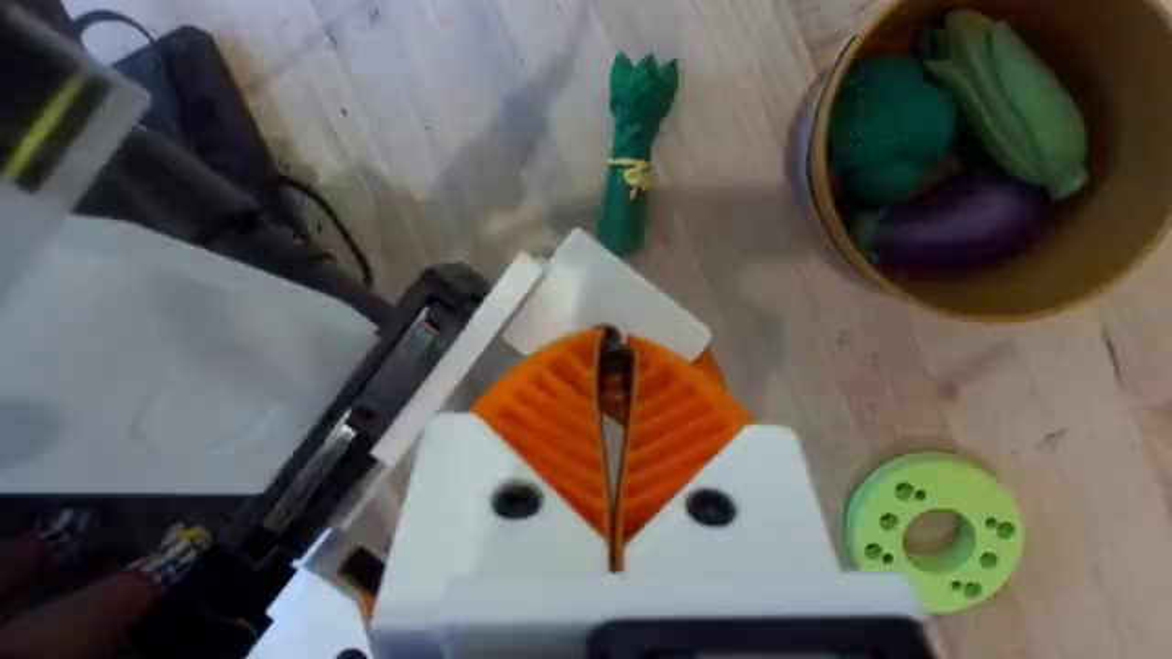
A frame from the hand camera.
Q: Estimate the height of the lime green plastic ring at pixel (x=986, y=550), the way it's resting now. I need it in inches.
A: 0.8
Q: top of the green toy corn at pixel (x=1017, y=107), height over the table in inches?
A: 2.8
